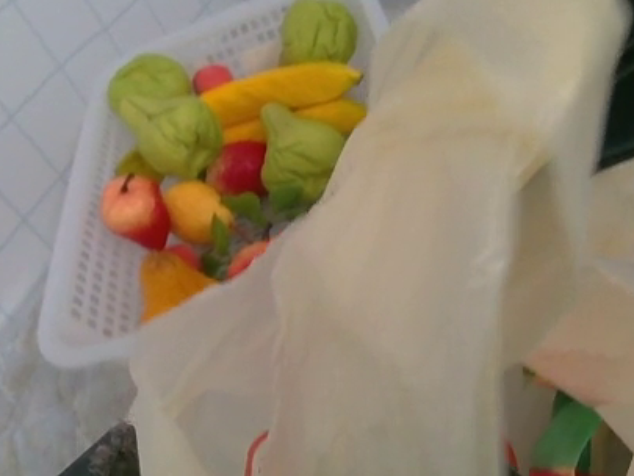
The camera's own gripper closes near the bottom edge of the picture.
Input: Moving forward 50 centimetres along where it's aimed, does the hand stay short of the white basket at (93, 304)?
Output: no
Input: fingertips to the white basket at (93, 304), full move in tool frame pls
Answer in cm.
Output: left: 13 centimetres, down: 16 centimetres, forward: 29 centimetres
